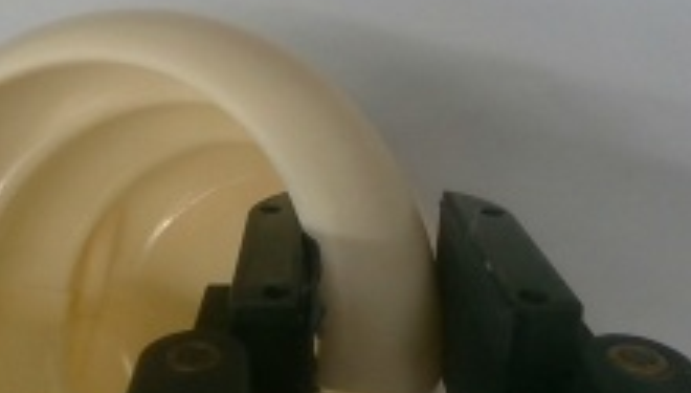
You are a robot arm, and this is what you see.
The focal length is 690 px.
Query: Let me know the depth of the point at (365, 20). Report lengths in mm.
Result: Looking through the camera, the point at (365, 20) is about 217mm away.
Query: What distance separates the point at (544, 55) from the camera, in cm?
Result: The point at (544, 55) appears at a camera distance of 20.3cm.
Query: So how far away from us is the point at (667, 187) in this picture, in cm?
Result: The point at (667, 187) lies at roughly 18.8cm from the camera.
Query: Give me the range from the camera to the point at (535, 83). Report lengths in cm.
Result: Relative to the camera, the point at (535, 83) sits at a depth of 20.1cm.
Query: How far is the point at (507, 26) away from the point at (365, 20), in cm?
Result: The point at (507, 26) and the point at (365, 20) sit about 4.3cm from each other.
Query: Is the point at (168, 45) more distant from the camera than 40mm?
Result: Yes.
